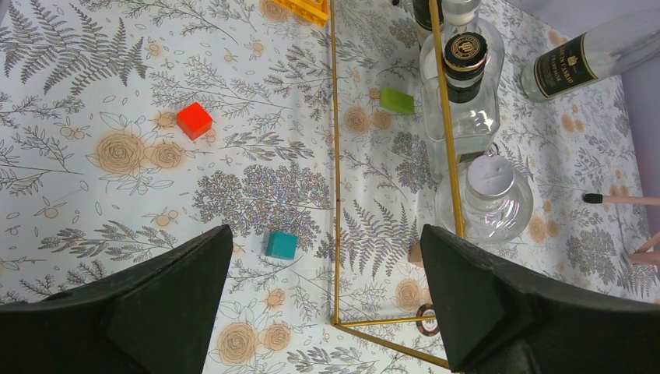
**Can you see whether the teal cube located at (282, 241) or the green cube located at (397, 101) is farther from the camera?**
the green cube

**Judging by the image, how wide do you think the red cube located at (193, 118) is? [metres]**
about 0.030 m

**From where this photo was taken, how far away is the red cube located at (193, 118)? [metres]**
about 0.339 m

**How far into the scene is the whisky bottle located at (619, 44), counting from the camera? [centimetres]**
about 50.4 cm

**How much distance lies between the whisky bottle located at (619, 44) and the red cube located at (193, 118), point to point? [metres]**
about 0.621 m

